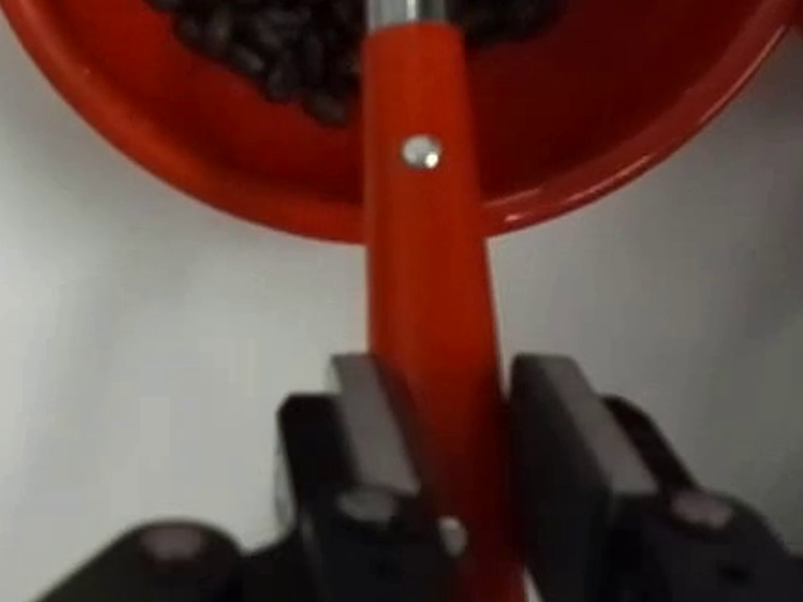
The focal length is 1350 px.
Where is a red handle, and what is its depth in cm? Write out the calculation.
Location: (425, 213)
Edge pixels: (369, 339), (496, 327)
Span in pixels = sqrt((496 - 369)^2 + (339 - 327)^2) = 128 px
True span ≈ 1.6 cm
Distance from the camera = focal length * true span / span in pixels = 1350 * 1.6 / 128 = 16.9 cm
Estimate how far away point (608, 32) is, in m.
0.28
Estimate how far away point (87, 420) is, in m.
0.31
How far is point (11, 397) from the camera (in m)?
0.31
